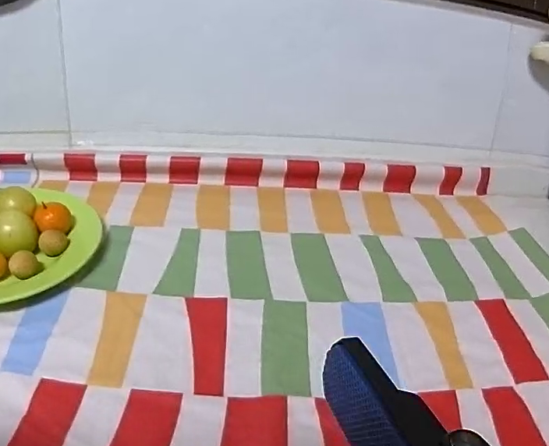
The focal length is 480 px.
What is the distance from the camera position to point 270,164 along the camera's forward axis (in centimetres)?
60.7

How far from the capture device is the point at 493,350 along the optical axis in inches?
15.33

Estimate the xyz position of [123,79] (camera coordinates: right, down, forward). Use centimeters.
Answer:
(-18.3, -18.0, 55.8)

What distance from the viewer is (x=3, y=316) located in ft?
1.17

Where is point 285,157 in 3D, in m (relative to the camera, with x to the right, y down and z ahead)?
(0.014, -0.082, 0.609)

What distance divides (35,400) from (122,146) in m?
0.38

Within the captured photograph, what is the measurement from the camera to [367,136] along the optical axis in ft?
2.07

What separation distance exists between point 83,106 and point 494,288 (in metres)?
0.54

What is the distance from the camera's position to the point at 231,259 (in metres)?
0.48

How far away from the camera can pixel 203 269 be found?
1.497 ft

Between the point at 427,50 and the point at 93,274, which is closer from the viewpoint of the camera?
the point at 93,274

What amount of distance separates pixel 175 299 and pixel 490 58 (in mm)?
517

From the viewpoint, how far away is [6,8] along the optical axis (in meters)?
0.49

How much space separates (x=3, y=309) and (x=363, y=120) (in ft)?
1.58

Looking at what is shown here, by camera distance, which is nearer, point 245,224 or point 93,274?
point 93,274

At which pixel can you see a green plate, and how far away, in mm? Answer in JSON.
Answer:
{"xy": [86, 242], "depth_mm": 443}

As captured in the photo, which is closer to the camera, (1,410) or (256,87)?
(1,410)

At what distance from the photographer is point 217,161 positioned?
0.60 meters
